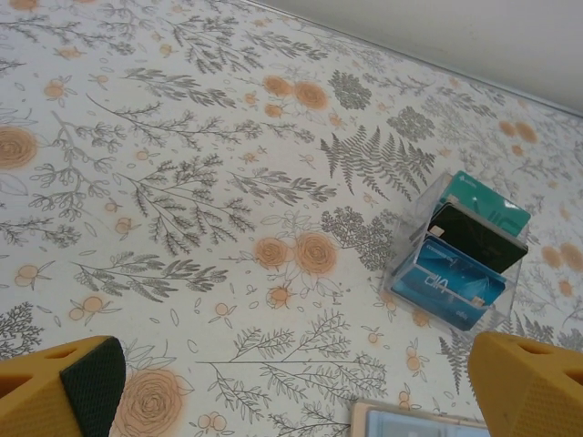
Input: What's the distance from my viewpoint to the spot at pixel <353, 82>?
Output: Maybe 45.2 cm.
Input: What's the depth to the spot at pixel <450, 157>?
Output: About 45.4 cm from the camera.
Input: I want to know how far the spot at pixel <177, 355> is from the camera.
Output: About 25.3 cm from the camera.
